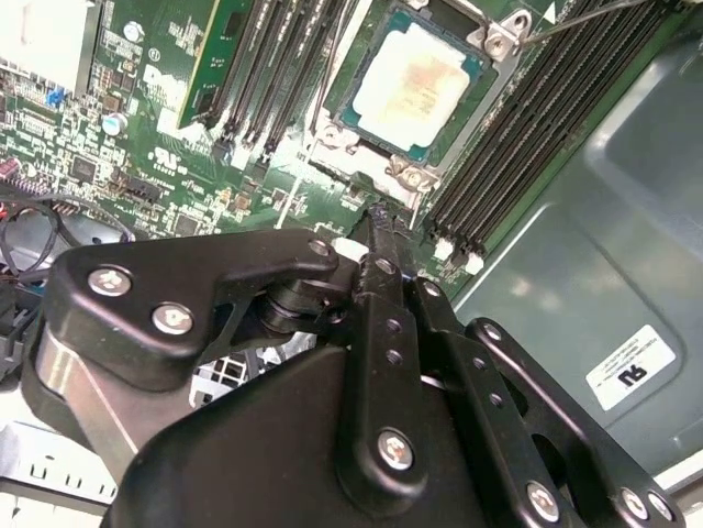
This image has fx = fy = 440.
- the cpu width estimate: 4.3 centimetres.
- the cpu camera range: 19.4 centimetres.
